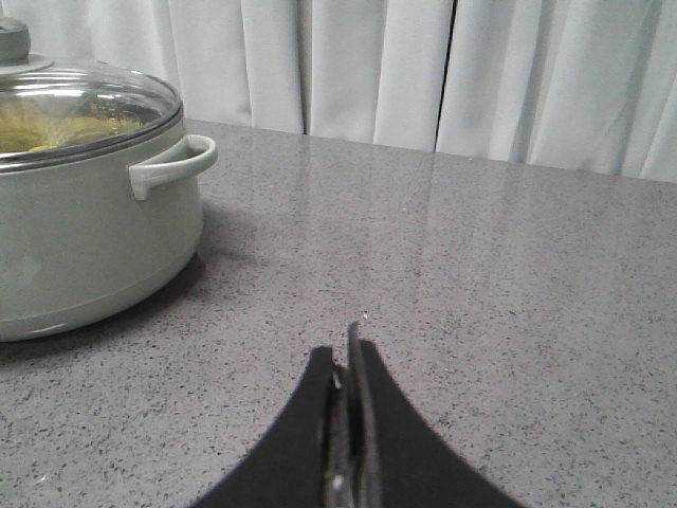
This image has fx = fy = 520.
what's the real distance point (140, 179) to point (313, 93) Approximately 18.3 inches.
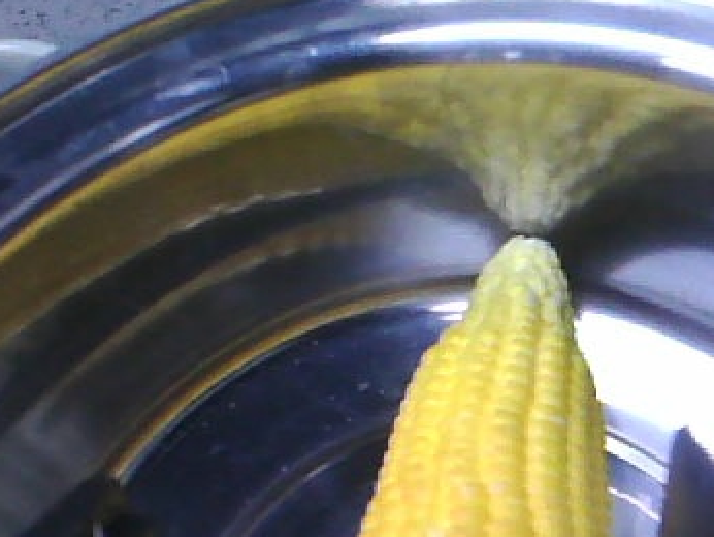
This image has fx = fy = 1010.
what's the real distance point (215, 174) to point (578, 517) Approximately 3.8 inches.
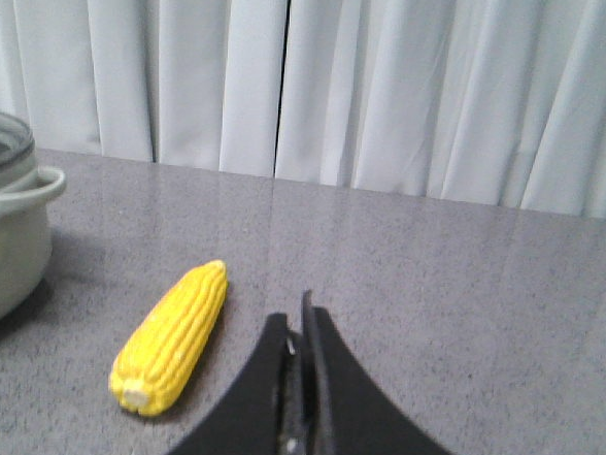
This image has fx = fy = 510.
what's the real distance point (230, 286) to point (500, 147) Approximately 18.8 inches.
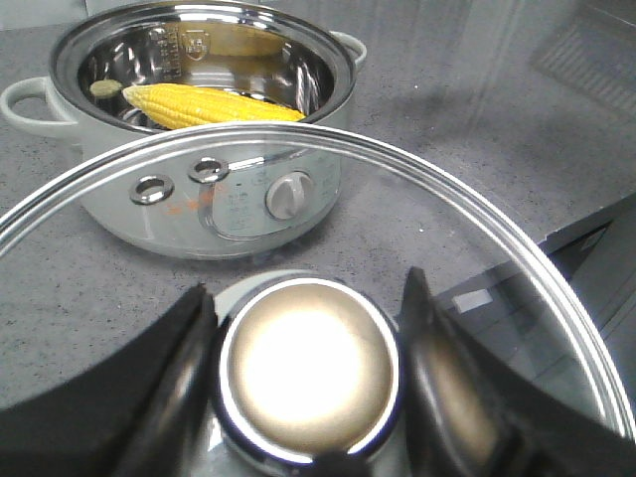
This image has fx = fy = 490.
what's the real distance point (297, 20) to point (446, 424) Approximately 17.9 inches.
